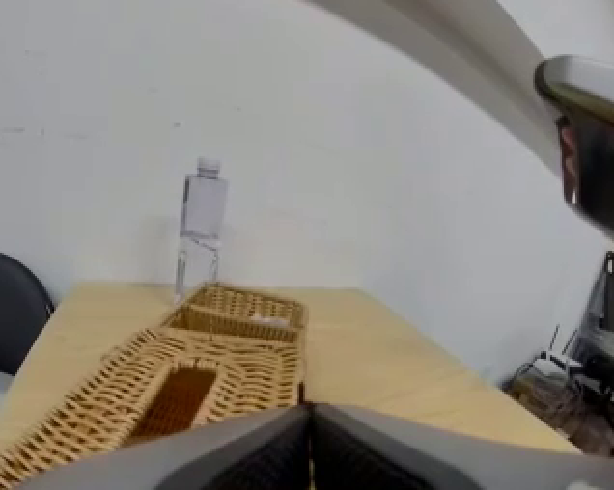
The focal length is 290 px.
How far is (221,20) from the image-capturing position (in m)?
0.423

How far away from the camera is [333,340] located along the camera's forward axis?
42.3 cm

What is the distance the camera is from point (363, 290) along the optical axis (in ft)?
2.276

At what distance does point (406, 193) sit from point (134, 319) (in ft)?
2.035

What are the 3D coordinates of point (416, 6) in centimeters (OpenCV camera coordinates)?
(25.9, -57.0, 56.8)

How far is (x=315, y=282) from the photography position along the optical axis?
2.063 ft

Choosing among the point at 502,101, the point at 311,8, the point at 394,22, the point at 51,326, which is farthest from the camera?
the point at 502,101

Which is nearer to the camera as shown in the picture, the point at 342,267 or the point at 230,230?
the point at 230,230

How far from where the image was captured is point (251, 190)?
52.2 centimetres

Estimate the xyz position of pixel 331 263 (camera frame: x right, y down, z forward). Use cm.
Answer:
(5.3, 4.0, 63.4)

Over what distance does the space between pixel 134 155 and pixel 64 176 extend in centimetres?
12.0

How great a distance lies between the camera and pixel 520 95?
0.796 m

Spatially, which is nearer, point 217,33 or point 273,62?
point 217,33

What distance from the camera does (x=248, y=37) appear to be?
0.450 metres

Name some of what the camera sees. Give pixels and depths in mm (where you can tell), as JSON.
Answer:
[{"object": "clear water bottle", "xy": [201, 222]}, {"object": "lid", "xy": [130, 404], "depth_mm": 146}, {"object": "box", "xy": [238, 313]}]

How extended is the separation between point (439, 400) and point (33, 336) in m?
0.584

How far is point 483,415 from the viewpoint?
302mm

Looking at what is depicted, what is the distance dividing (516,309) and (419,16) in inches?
46.80
